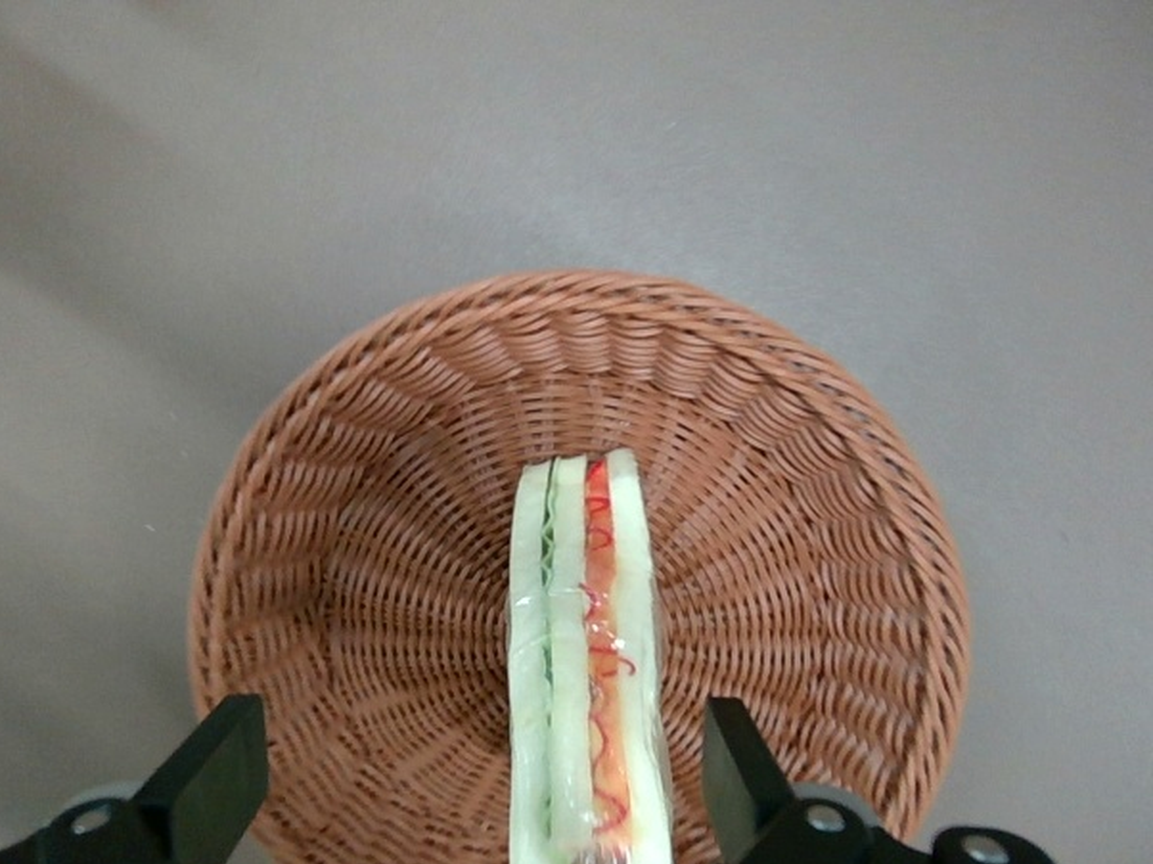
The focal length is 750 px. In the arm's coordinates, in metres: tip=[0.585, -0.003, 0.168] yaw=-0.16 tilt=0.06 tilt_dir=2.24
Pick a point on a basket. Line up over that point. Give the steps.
Basket: at (351, 585)
Spot straight below the gripper: (519, 593)
Offset right in the image: about -0.078 m
Offset up in the image: about -0.017 m
Image right, in the arm's axes = (cos(yaw), sin(yaw)) = (cos(-0.16), sin(-0.16)) = (0.987, -0.159)
Image up, in the arm's axes = (-sin(yaw), cos(yaw)) = (0.159, 0.987)
Move = offset right * image right + offset up * image up = -0.078 * (0.987, -0.159) + (-0.017) * (0.159, 0.987) = (-0.080, -0.004) m
New position = tip + move = (0.585, -0.003) + (-0.080, -0.004) = (0.505, -0.007) m
Length of the move = sqrt((-0.080)^2 + (-0.004)^2) = 0.080 m
Lined up already (within 0.02 m)? 0.080 >= 0.02, so no
